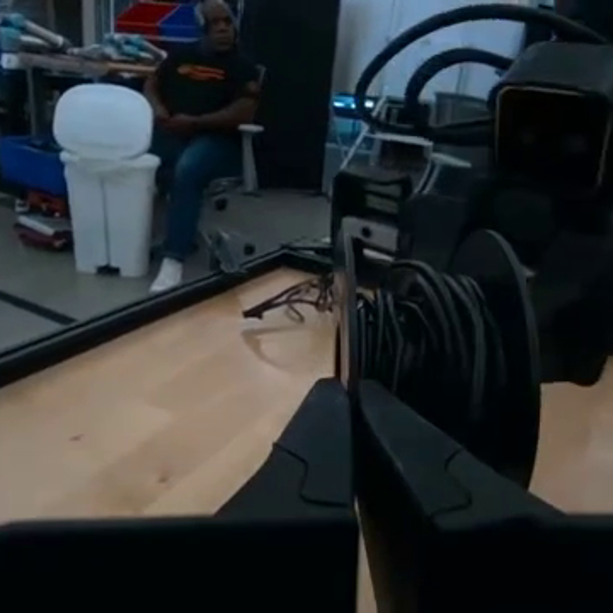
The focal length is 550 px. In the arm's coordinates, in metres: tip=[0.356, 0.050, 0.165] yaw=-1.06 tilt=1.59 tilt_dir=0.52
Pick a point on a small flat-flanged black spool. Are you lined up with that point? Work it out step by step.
Small flat-flanged black spool: at (515, 411)
Going straight down, the gripper lands: below the image
Gap right in the image ≈ 0.031 m
Gap up in the image ≈ 0.001 m
Image right, in the arm's axes = (cos(yaw), sin(yaw)) = (cos(-1.06), sin(-1.06)) = (0.489, -0.872)
Image up, in the arm's axes = (-sin(yaw), cos(yaw)) = (0.872, 0.489)
Move = gap right × image right + gap up × image up = 0.031 × (0.489, -0.872) + 0.001 × (0.872, 0.489) = (0.016, -0.027) m
Goal = tip + move = (0.356, 0.050) + (0.016, -0.027) = (0.372, 0.023) m
Distance to move = √(0.016² + (-0.027)²) = 0.031 m
Lined up (within 0.02 m)? 0.031 ≥ 0.02, so no
